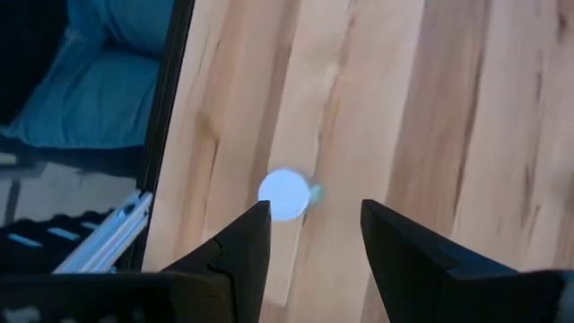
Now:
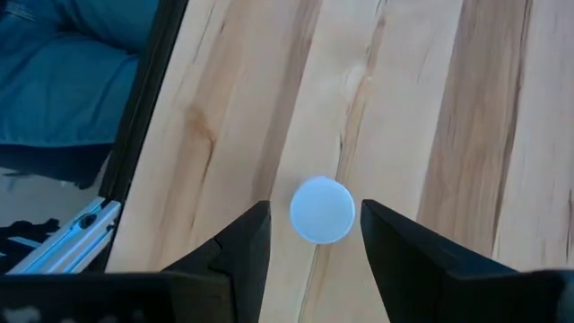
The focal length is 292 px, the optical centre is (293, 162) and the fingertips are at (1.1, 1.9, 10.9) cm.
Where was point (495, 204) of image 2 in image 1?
[456, 182]
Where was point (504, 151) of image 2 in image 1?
[465, 133]
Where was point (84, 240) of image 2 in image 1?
[127, 224]
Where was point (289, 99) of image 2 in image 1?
[275, 99]
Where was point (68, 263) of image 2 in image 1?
[117, 241]
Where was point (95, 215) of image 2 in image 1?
[134, 204]
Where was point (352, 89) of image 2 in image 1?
[327, 87]
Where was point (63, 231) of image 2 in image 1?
[112, 216]
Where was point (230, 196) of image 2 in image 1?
[232, 186]
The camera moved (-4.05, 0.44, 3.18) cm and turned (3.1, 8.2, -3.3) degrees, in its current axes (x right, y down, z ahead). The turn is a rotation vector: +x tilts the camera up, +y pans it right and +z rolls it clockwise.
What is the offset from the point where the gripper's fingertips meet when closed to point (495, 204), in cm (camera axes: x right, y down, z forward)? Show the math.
In image 1: (456, 182)
Lens distortion: small
With the camera's turn undone = (456, 182) rotated by (-3.1, -8.2, 3.3) degrees = (404, 204)
Parallax in x = 404 - 495 = -91 px
Pixels from centre = 404 - 293 = 111 px
Depth = (focal length · move right - pixels from centre · move ahead) / parallax = (292 · (-4.05) - 111 · 3.18) / (-91) = (-1182.6 - 352.98) / (-91) = -1535.58 / (-91) = 16.9 cm
Right of the camera ≈ 11.9 cm
Down from the camera ≈ 2.5 cm
Offset = (right, down, depth) - fingertips = (11.9, 2.5, 16.9) - (1.1, 1.9, 10.9) = (10.8, 0.6, 6.0) cm
Between the fingers? no
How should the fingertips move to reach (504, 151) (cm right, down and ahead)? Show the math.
In image 1: (465, 133)
Lens distortion: small
With the camera's turn undone = (465, 133) rotated by (-3.1, -8.2, 3.3) degrees = (413, 158)
Parallax in x = 413 - 504 = -91 px
Pixels from centre = 413 - 293 = 120 px
Depth = (focal length · move right - pixels from centre · move ahead) / parallax = (292 · (-4.05) - 120 · 3.18) / (-91) = (-1182.6 - 381.6) / (-91) = -1564.2 / (-91) = 17.2 cm
Right of the camera ≈ 12.6 cm
Down from the camera ≈ -0.6 cm
Offset = (right, down, depth) - fingertips = (12.6, -0.6, 17.2) - (1.1, 1.9, 10.9) = (11.5, -2.5, 6.3) cm
Between the fingers? no
